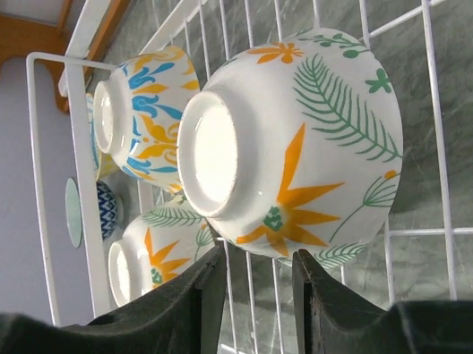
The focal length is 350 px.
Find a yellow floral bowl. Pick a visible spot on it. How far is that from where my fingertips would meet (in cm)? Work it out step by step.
Where the fingertips would meet: at (265, 251), depth ≈ 14.9 cm
Yellow floral bowl: at (290, 139), depth ≈ 13.1 cm
Forward = object depth - fingertip depth = 13.1 - 14.9 = -1.8 cm
Right of the fingertips ≈ 1.0 cm
Down from the fingertips ≈ -4.4 cm
Straight-line distance = sqrt(forward^2 + right^2 + down^2) = sqrt((-1.8)^2 + 1.0^2 + (-4.4)^2) = 4.9 cm
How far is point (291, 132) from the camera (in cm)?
13.0
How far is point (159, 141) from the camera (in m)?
0.250
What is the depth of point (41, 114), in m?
0.758
